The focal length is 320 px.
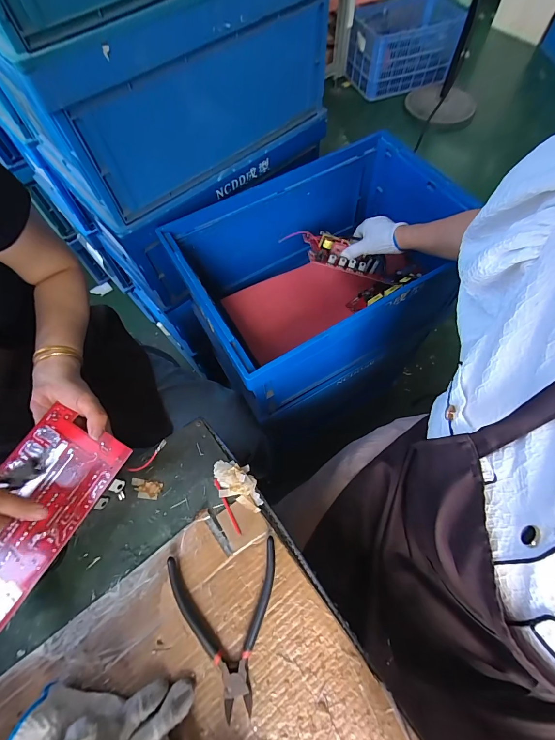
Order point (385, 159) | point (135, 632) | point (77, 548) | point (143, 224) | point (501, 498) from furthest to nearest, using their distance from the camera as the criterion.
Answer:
point (385, 159) > point (143, 224) > point (77, 548) > point (135, 632) > point (501, 498)

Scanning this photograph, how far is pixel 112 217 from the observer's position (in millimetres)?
568

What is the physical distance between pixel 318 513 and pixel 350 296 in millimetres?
491

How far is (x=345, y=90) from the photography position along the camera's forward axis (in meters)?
1.905

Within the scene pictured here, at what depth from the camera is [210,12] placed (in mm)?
455

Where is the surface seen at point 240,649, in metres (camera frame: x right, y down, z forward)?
(-0.037, 0.277, 0.320)

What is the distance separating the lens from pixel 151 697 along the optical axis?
11.68 inches

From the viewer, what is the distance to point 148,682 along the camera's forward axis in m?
0.310

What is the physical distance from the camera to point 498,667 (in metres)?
0.404

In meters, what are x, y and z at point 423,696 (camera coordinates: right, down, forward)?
(0.201, 0.448, 0.445)

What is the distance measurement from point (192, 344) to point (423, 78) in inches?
78.43

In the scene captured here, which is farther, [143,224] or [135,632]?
[143,224]

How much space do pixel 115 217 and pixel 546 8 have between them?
267.1 centimetres

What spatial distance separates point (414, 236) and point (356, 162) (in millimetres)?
260

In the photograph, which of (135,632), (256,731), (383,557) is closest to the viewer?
(256,731)

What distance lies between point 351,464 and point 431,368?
2.656ft

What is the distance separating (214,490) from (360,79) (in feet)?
7.953

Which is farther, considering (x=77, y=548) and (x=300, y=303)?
(x=300, y=303)

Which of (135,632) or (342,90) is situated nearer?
(135,632)

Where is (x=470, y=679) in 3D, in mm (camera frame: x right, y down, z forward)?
(248, 398, 417)

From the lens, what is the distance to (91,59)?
40.1cm

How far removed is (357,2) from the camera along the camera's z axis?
64.70 inches

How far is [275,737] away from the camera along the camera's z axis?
0.294 metres
